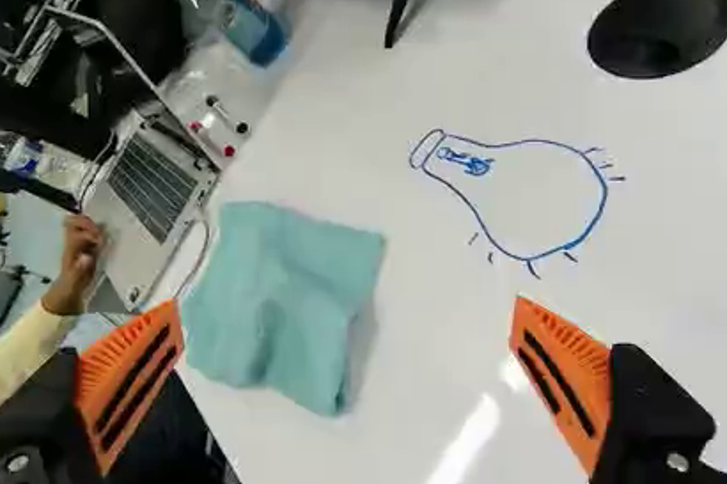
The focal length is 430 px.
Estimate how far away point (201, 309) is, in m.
0.483
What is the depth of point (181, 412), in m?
0.727
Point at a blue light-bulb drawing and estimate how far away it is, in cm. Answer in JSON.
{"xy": [529, 199], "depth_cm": 32.7}
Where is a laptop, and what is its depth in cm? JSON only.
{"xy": [149, 183], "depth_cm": 66.9}
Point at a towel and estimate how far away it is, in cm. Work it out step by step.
Position in the image: (277, 295)
Edge pixels: (254, 387), (301, 213)
Apparent size = √((301 - 254)² + (387 - 213)²) = 180 px
Physical size ≈ 17.4 cm
Distance from the camera = focal length · physical size / apparent size = 430 · 17.4 / 180 = 41.6 cm
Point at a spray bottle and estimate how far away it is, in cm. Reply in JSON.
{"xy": [236, 15], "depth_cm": 55.6}
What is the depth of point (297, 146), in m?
0.513
